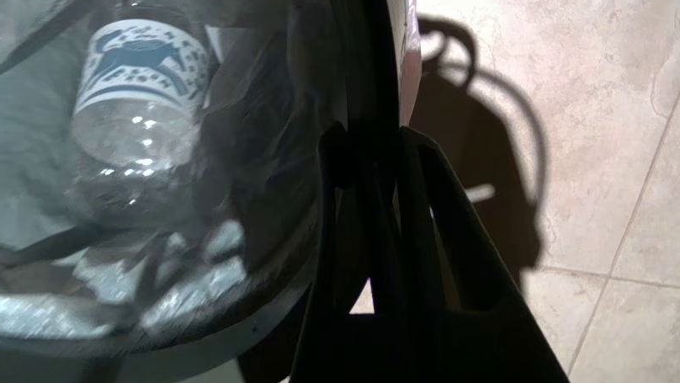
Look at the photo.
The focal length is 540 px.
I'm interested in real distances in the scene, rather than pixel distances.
| est. distance the point at <631, 67> to the point at <18, 368> | 454 mm. |
| greater camera distance (the point at <18, 280>, the point at <512, 185>) | The point at <512, 185>. |
| the point at <96, 227> depth | 205 mm. |
| d(the point at <512, 185>, the point at <96, 227>) | 366 mm. |
